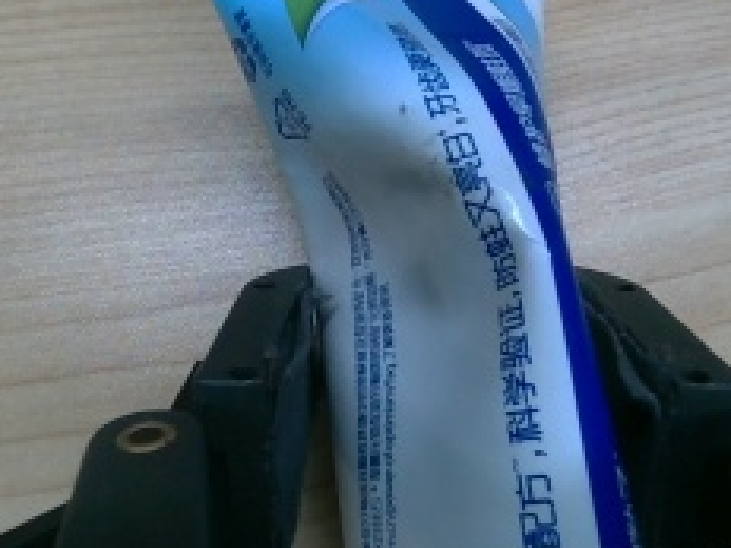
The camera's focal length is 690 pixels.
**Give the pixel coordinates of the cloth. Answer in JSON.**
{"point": null}

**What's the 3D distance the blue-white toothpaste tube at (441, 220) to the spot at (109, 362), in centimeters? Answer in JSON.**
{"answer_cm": 7.0}

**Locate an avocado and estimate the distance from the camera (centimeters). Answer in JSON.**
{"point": null, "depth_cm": null}

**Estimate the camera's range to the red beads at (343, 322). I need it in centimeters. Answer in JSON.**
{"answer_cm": null}

